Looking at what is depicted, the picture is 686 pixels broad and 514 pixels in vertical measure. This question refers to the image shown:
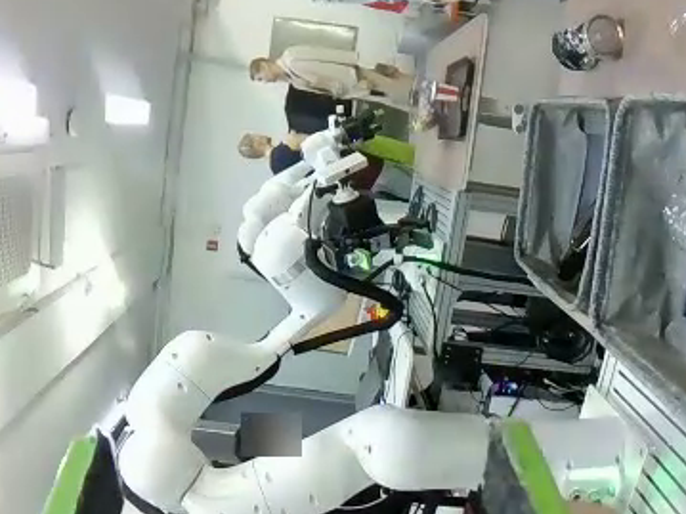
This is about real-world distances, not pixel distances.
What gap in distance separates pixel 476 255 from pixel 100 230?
2470 millimetres

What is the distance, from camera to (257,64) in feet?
16.383

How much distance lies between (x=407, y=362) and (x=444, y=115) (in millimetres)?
927

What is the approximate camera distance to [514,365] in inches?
94.78

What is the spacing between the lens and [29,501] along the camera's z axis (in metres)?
3.111

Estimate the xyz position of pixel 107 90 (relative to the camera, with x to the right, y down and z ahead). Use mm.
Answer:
(-1397, -1003, 3894)

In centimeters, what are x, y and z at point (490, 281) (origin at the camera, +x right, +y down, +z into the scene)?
(49.6, 8.3, 229.1)

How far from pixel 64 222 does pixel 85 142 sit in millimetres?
504

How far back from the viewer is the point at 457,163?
2.385 metres

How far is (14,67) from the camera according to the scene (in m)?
2.697

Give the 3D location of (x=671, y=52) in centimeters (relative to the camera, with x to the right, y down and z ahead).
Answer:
(35.9, -21.9, 67.1)

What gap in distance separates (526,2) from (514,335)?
4.033 ft

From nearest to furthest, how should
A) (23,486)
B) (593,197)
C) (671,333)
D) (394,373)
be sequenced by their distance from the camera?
1. (671,333)
2. (593,197)
3. (394,373)
4. (23,486)

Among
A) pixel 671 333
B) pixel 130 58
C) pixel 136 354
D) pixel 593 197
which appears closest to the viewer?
pixel 671 333

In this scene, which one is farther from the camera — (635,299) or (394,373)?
(394,373)

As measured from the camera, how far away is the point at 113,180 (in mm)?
4143

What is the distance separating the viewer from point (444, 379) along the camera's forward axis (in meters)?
2.564

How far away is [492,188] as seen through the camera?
8.577 ft

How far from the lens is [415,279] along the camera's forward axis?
8.121 ft

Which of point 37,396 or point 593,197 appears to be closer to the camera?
point 593,197

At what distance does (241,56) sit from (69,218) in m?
2.431

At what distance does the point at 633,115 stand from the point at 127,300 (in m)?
4.368

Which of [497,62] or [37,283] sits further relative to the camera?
[37,283]
